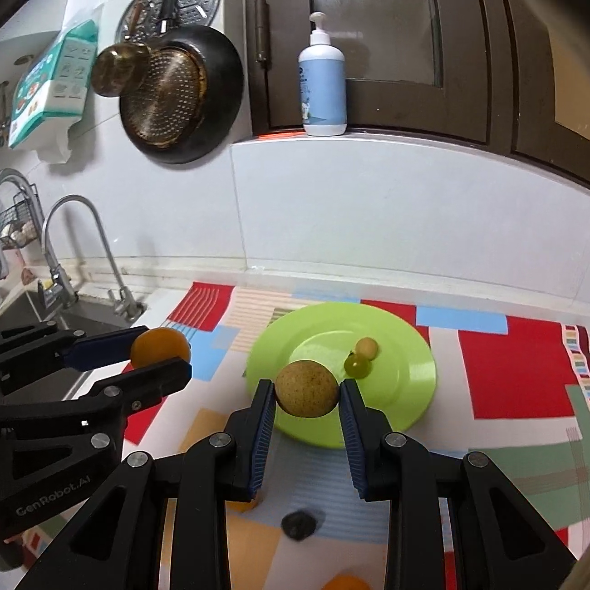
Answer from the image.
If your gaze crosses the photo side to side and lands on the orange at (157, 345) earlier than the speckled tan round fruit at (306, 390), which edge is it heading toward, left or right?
Right
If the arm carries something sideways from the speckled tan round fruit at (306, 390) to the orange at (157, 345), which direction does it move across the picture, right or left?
Left
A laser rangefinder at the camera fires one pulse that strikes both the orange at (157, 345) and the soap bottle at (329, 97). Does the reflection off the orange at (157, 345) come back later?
No
